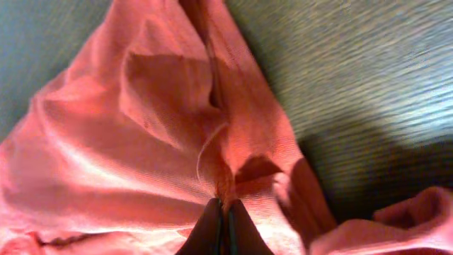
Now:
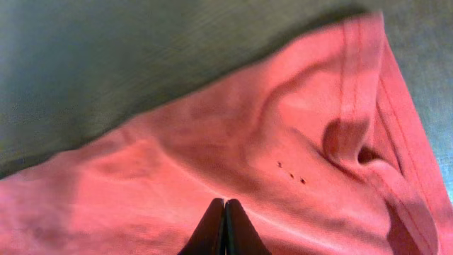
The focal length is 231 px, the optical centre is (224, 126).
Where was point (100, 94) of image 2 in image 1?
[27, 73]
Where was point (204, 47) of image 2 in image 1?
[79, 11]
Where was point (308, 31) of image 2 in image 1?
out of view
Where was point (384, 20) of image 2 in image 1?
out of view
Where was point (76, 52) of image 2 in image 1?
out of view
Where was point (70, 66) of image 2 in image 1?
out of view
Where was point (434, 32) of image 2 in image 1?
out of view
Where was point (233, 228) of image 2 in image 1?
on the gripper
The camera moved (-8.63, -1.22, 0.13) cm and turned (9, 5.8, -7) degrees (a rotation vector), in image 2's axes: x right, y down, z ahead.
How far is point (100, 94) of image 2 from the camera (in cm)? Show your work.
Same point in image 1: (27, 73)
Lens distortion: small
Corrected for the turn = (27, 73) rotated by (-9, -5.8, 7) degrees = (-3, 81)
Parallax in x = -3 - 100 = -103 px
Pixels from centre = -3 - 224 = -227 px
Depth = (focal length * move right - pixels from centre * move ahead) / parallax = (231 * (-8.63) - (-227) * 0.13) / (-103) = (-1993.53 - (-29.51)) / (-103) = -1964.02 / (-103) = 19.1 cm
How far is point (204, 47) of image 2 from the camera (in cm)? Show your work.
Same point in image 1: (79, 11)
Lens distortion: small
Corrected for the turn = (79, 11) rotated by (-9, -5.8, 7) degrees = (69, 30)
Parallax in x = 69 - 204 = -135 px
Pixels from centre = 69 - 224 = -155 px
Depth = (focal length * move right - pixels from centre * move ahead) / parallax = (231 * (-8.63) - (-155) * 0.13) / (-135) = (-1993.53 - (-20.15)) / (-135) = -1973.38 / (-135) = 14.6 cm
